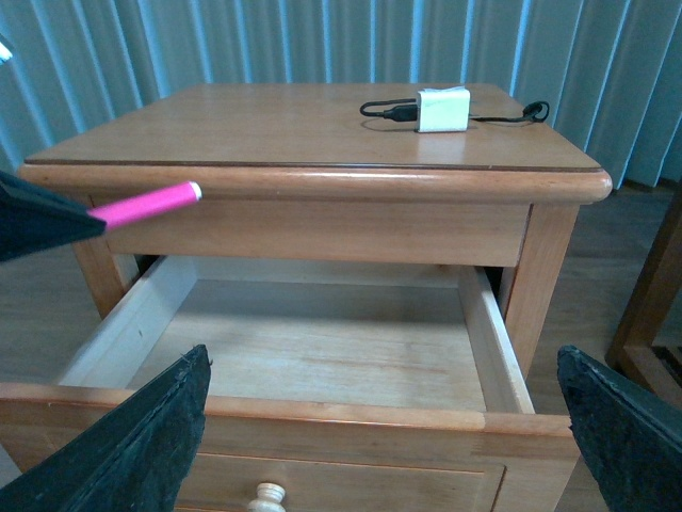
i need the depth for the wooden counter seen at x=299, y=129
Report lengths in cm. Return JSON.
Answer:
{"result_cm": 43}
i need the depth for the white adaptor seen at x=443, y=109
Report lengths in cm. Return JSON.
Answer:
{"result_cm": 40}
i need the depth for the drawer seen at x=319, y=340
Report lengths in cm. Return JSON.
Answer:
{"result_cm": 46}
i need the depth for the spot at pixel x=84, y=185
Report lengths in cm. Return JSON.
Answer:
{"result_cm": 35}
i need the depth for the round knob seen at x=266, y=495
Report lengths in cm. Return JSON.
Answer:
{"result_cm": 28}
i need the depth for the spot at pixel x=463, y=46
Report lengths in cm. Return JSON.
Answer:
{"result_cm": 125}
